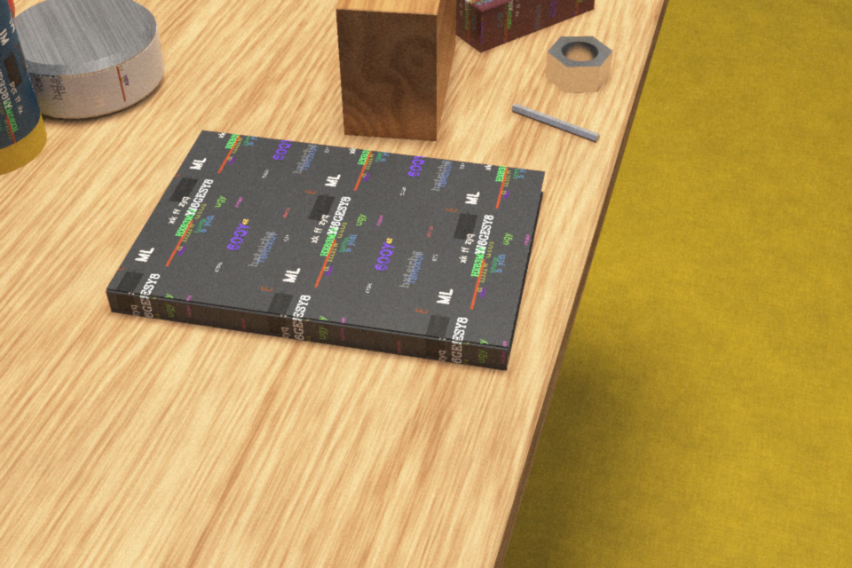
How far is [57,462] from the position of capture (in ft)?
1.413

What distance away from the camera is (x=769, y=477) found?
4.670 feet

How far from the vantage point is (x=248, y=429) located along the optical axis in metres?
0.442

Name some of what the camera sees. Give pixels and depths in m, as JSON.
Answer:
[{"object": "block", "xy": [395, 66], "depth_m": 0.555}, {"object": "can", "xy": [90, 56], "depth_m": 0.582}]

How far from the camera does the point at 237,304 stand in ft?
1.558

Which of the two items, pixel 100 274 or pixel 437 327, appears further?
pixel 100 274

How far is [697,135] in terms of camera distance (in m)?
1.970

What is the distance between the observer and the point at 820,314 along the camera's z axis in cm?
163.9

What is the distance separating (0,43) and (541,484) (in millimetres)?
1027

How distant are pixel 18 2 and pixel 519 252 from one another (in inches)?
15.50

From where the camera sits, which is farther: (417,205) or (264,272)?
(417,205)

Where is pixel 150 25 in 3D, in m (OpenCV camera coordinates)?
(-0.152, -0.143, 0.607)

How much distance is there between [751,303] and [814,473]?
0.317 metres

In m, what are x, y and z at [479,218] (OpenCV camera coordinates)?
(0.025, -0.031, 0.516)

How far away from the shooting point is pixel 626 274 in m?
1.705

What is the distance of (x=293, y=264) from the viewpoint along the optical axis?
19.44 inches

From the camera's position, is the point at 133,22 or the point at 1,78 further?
the point at 133,22

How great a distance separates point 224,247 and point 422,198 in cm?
9.7
